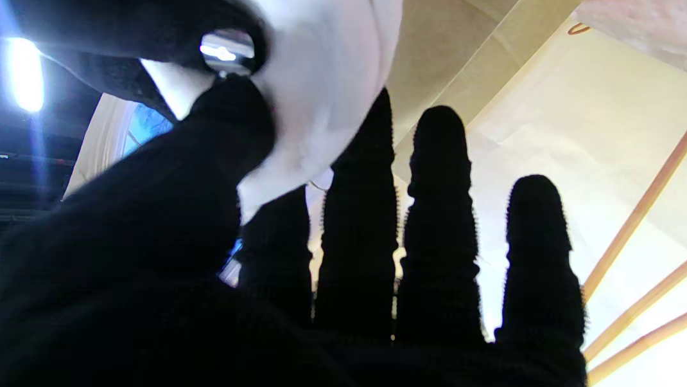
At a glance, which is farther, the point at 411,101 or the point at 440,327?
the point at 411,101

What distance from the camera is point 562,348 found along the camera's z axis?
0.101m

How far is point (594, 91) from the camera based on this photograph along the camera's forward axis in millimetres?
443

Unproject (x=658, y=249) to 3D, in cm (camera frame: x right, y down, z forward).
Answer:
(34.4, 6.1, 38.2)

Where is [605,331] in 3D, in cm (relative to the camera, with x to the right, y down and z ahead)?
(29.3, 15.4, 39.5)

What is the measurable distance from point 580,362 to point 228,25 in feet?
0.462

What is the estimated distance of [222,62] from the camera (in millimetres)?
106

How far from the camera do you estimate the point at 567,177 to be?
44.7 centimetres

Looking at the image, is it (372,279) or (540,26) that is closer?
(372,279)

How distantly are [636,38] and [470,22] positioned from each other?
0.832ft

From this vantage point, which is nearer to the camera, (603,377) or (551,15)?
(551,15)

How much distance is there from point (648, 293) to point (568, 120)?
0.221m

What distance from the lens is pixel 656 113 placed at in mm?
399

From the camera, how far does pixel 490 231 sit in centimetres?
48.4

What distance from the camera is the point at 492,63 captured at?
326 millimetres

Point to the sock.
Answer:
(319,67)

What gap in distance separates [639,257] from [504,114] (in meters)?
0.238

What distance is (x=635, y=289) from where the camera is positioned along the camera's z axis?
388mm
